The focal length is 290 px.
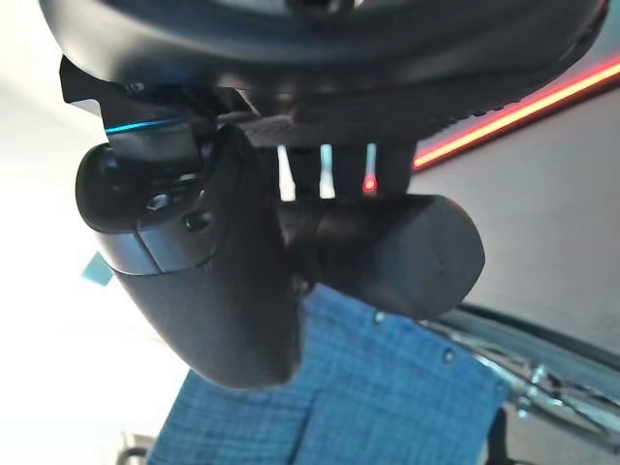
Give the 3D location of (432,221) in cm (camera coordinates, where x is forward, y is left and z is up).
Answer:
(8.4, -3.5, 0.6)

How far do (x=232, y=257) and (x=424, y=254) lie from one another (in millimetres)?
53

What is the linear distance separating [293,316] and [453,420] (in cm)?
26.8

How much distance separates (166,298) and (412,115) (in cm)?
7.2

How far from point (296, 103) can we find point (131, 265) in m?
0.050

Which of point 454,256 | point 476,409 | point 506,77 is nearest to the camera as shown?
point 506,77

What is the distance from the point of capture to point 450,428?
263 mm

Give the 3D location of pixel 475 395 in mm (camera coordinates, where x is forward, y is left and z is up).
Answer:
(288, -164, -151)

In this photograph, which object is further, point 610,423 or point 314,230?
point 610,423

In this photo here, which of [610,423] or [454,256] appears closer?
[454,256]

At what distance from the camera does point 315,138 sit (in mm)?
82

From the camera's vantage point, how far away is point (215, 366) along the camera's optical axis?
81 millimetres

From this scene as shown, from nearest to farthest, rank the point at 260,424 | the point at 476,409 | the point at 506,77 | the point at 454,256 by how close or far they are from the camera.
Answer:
1. the point at 506,77
2. the point at 454,256
3. the point at 260,424
4. the point at 476,409

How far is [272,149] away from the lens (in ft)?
0.347

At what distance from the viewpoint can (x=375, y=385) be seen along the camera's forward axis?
0.739 feet

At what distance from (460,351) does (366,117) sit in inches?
11.48

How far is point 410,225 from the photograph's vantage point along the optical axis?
0.081 meters

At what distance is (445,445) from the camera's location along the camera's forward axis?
258 mm

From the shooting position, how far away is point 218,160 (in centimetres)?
6.2

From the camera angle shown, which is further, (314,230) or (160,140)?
(314,230)

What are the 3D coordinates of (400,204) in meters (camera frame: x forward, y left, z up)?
(0.086, -0.027, 0.011)

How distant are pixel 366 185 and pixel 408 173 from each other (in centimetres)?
1.8

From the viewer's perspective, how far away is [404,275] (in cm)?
8.0
